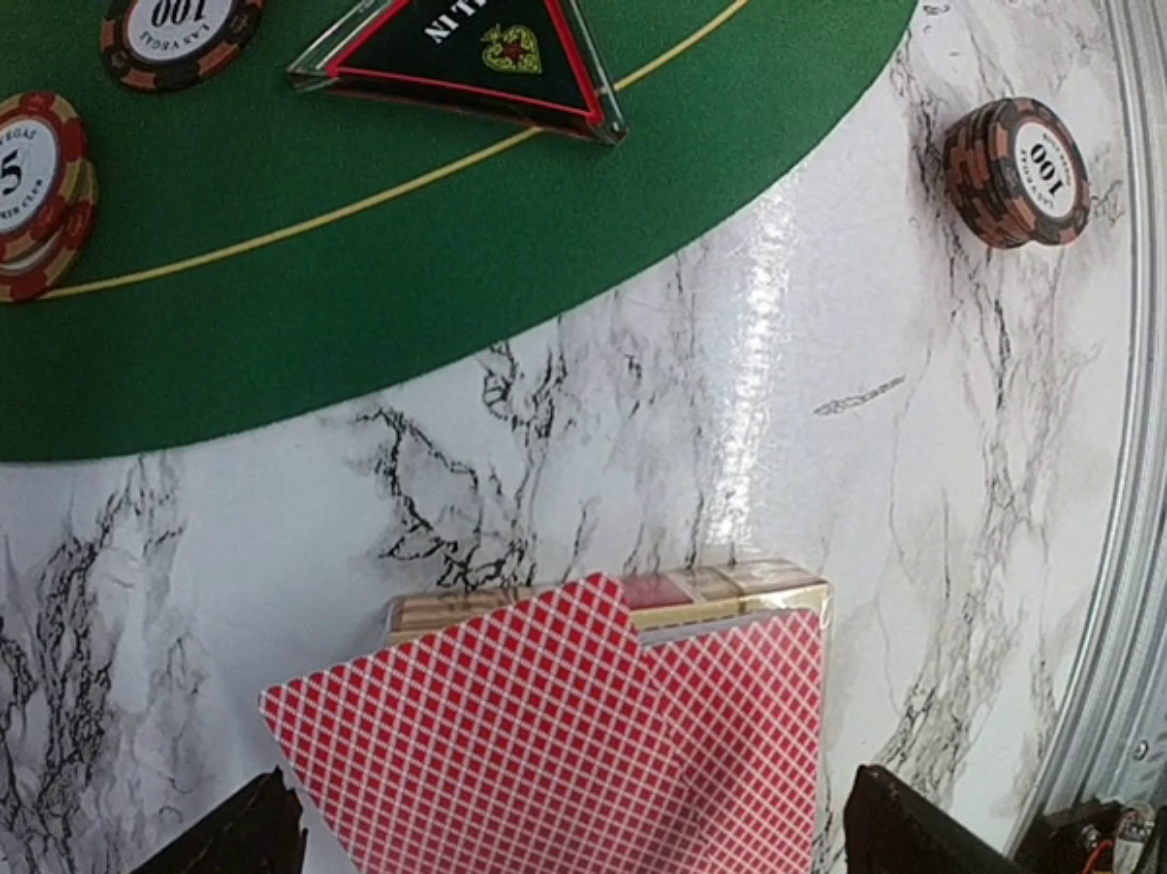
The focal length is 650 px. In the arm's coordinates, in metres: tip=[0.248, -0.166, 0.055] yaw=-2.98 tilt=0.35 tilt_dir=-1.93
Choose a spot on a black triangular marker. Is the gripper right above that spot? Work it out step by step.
Black triangular marker: at (510, 59)
Where the gripper would land: (558, 777)
Gap right in the picture ≈ -0.003 m
Gap up in the picture ≈ 0.136 m
Picture right, in the arm's axes = (cos(yaw), sin(yaw)) = (cos(-2.98), sin(-2.98)) = (-0.987, -0.161)
Picture up, in the arm's axes = (-sin(yaw), cos(yaw)) = (0.161, -0.987)
Move = gap right · picture right + gap up · picture up = -0.003 · (-0.987, -0.161) + 0.136 · (0.161, -0.987) = (0.025, -0.134) m
Goal = tip + move = (0.248, -0.166) + (0.025, -0.134) = (0.273, -0.300) m
Length of the move = √(0.025² + (-0.134)²) = 0.136 m
Lined up (within 0.02 m)? 0.136 ≥ 0.02, so no
